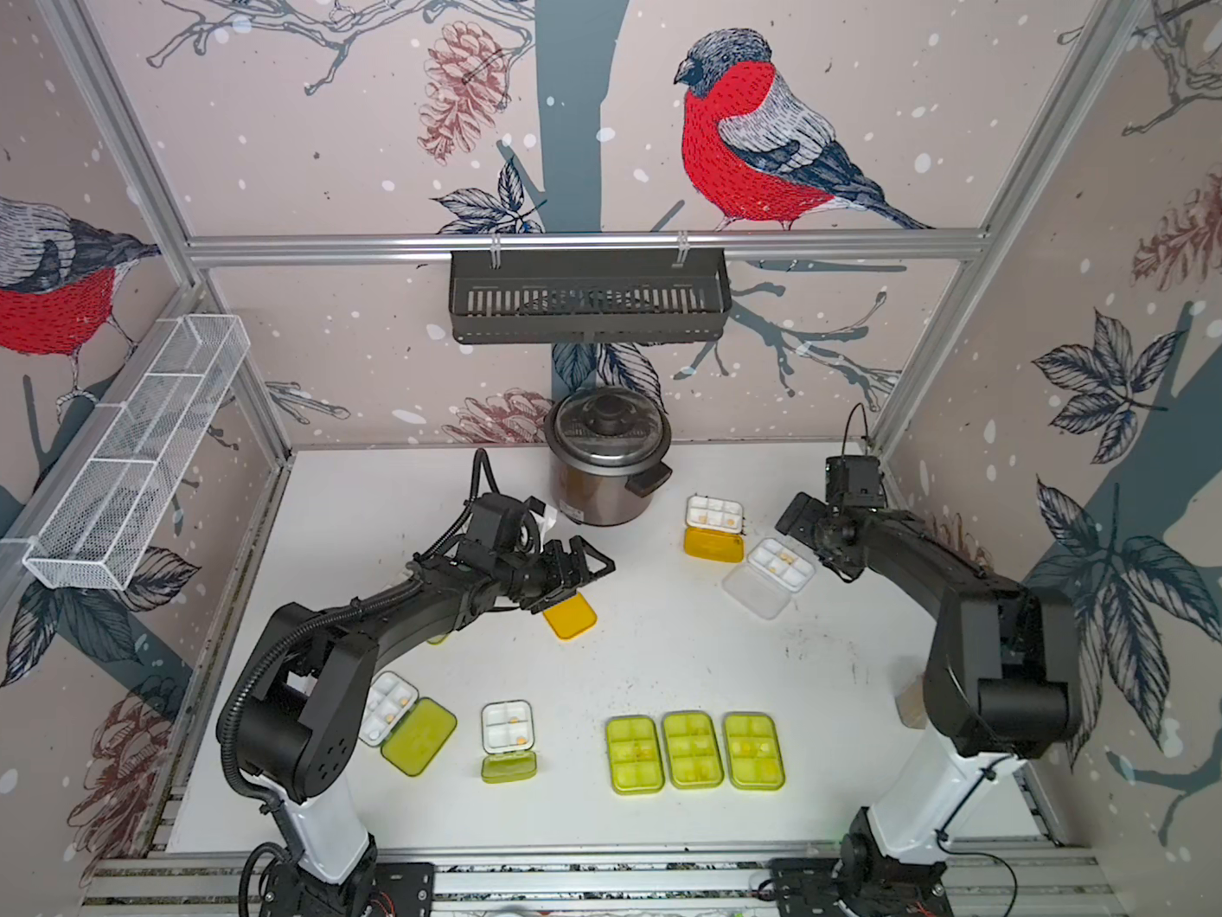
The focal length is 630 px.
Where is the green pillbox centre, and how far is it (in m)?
(634, 751), 0.853 m
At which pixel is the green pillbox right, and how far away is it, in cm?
(752, 745), 85.8 cm
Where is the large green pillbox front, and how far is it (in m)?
(693, 745), 0.859 m
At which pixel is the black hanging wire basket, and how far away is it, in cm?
(683, 295), 95.8 cm
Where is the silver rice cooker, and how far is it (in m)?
(606, 444), 0.983 m
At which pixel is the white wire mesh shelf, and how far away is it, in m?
(99, 535), 0.714 m
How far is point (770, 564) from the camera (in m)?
1.053
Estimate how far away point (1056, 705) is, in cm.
50.0
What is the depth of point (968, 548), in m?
1.002
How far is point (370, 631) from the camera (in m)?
0.527
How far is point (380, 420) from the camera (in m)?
1.237
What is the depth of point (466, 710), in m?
0.894
